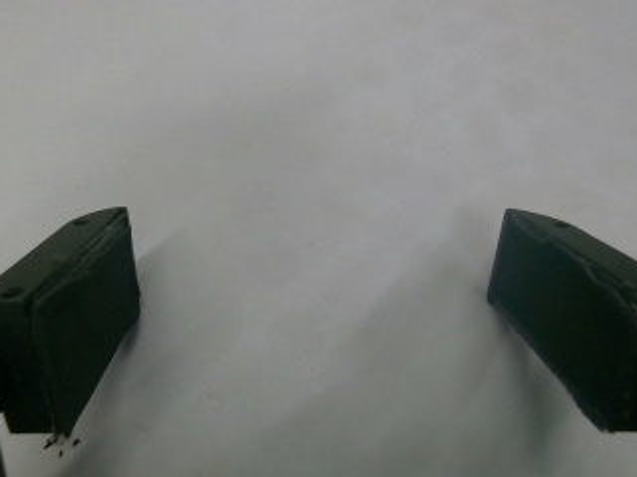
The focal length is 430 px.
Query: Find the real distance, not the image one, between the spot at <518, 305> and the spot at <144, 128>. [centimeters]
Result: approx. 10.3 cm
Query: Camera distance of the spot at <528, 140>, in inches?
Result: approx. 5.0 in
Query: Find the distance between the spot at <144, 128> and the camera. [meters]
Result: approx. 0.118 m
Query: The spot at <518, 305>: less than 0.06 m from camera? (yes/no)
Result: no
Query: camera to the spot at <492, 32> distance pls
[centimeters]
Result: approx. 14.4 cm
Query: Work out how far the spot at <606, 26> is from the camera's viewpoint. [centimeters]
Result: approx. 14.9 cm
